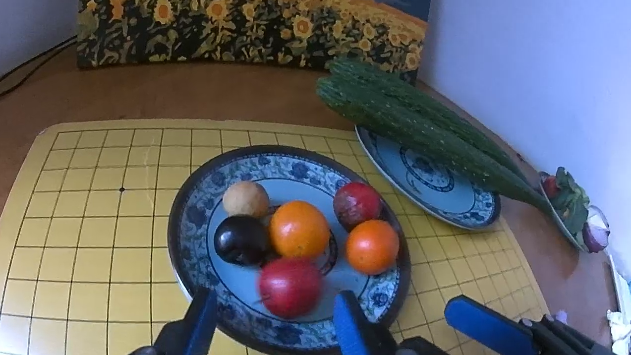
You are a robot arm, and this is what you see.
The z-distance from the camera to the blue-patterned plate is 0.138 meters.
For the dark plum, the width is 0.028 meters.
The distance between the lens and the yellow grid mat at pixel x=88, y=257 is 0.149 meters.
The distance between the lens and the tan fruit is 0.166 meters.
